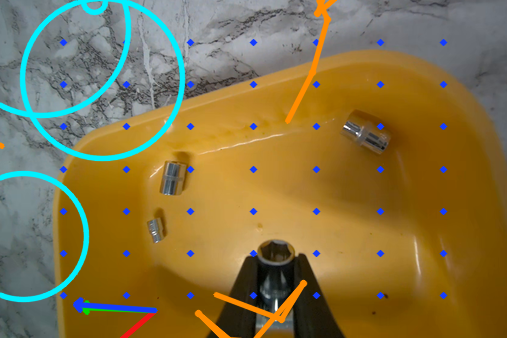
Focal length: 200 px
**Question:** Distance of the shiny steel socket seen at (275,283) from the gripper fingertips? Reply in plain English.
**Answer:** The gap between the jaw tips and the shiny steel socket seen at (275,283) is about 1.7 cm.

